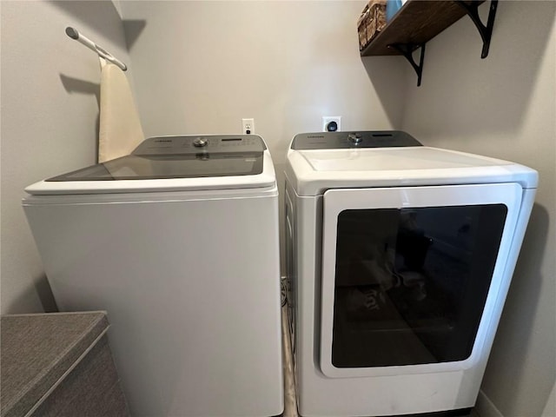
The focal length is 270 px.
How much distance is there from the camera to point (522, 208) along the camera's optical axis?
805 mm

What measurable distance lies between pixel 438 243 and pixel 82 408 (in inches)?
42.7

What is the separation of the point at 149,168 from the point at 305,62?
1.18 metres

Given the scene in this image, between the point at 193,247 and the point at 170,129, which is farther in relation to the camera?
the point at 170,129

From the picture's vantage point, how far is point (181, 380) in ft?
3.08

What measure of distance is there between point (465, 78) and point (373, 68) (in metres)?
0.64

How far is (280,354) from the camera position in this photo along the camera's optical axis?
3.03 ft

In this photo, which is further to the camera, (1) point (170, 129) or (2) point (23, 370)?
(1) point (170, 129)

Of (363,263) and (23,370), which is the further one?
(363,263)

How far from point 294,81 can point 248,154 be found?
0.77 meters

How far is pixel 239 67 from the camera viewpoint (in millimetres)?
1627

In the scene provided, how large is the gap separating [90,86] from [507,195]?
168cm

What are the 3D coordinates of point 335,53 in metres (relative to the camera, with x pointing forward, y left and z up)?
(1.63, -0.35, 0.94)

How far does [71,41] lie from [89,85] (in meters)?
0.18

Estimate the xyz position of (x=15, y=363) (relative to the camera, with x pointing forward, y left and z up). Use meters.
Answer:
(0.60, 0.58, -0.34)

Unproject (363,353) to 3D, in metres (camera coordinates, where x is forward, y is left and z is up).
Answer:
(0.96, -0.30, -0.51)

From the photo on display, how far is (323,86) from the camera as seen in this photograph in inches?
66.2

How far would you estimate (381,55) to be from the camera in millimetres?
1641

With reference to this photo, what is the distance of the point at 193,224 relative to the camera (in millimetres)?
771

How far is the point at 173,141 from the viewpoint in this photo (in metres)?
1.39

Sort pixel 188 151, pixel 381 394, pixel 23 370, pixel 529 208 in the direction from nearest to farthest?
pixel 23 370, pixel 529 208, pixel 381 394, pixel 188 151

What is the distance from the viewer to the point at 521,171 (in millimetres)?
775

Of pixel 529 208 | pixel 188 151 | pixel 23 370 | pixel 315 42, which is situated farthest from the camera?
pixel 315 42
